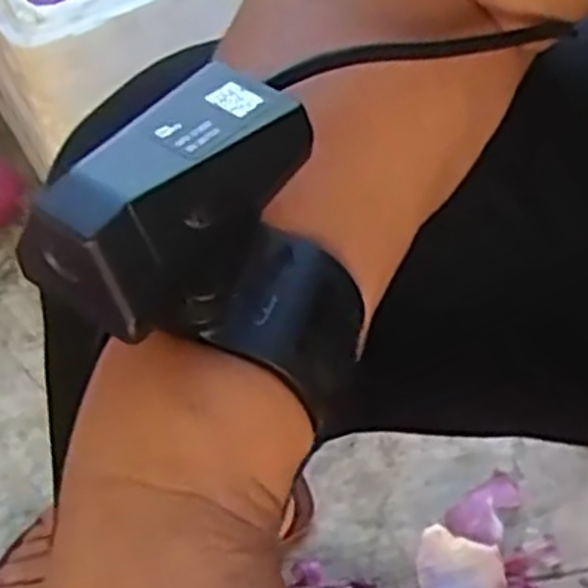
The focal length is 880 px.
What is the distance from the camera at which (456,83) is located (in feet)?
0.852

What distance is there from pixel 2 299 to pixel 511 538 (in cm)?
49.6

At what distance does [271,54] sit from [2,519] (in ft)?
1.873

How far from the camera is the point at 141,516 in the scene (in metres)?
0.185

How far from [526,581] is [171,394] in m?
0.587

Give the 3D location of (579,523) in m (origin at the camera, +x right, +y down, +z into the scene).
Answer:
(0.230, 0.184, 0.734)

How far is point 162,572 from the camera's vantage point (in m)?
0.178

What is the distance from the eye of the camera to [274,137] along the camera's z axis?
7.94 inches

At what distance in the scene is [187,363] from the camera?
202 millimetres

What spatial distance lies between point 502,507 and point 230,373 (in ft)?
1.908

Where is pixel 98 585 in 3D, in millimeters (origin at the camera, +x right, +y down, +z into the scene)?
(-40, 59, 181)

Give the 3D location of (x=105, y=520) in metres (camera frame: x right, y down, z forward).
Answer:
(-0.040, 0.048, 0.188)

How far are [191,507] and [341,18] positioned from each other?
0.152 metres

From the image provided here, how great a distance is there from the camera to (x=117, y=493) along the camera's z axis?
190mm

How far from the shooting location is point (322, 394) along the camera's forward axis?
214mm

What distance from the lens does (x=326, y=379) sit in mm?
214

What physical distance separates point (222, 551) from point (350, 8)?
163 millimetres

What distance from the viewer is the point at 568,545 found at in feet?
2.382
